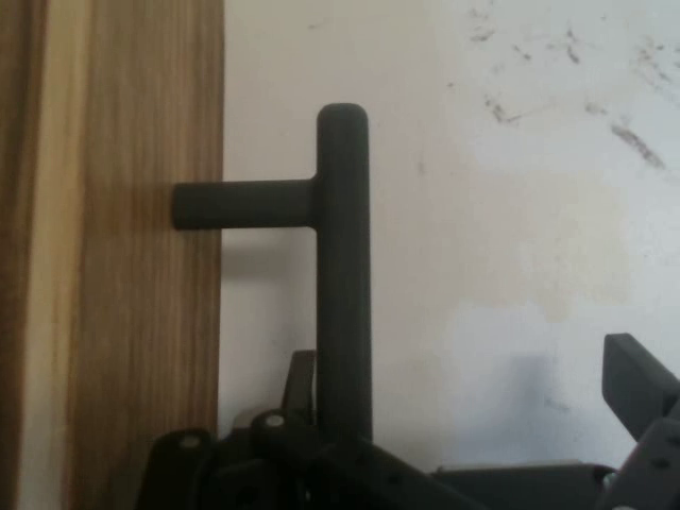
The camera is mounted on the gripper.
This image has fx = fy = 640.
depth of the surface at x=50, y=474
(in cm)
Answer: 12.1 cm
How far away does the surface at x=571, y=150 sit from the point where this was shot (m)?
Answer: 0.239 m
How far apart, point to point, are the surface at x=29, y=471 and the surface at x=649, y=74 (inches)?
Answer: 9.3 in
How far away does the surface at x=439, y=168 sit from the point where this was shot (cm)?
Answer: 24.1 cm
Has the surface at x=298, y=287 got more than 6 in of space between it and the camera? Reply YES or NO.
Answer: YES
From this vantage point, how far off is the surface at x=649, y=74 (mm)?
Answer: 241 mm
